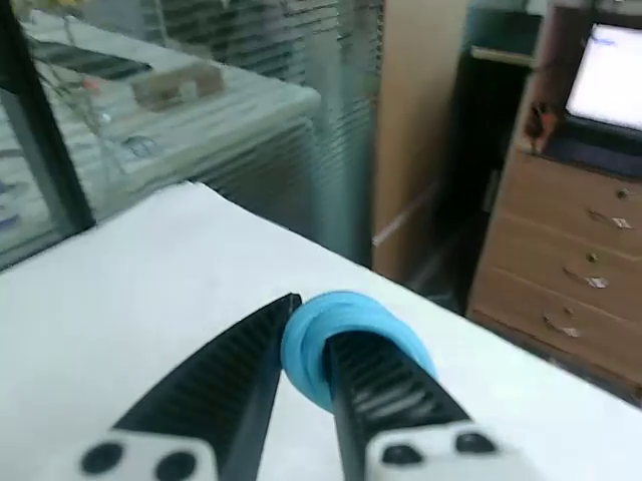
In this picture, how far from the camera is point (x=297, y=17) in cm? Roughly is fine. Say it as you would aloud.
ninety centimetres
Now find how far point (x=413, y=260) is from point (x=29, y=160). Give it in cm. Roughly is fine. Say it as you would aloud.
one hundred forty-one centimetres
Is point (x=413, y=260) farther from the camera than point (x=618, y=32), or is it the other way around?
point (x=413, y=260)
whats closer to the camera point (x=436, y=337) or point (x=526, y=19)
point (x=436, y=337)
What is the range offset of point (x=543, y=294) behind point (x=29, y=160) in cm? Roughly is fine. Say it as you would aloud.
seventy-four centimetres
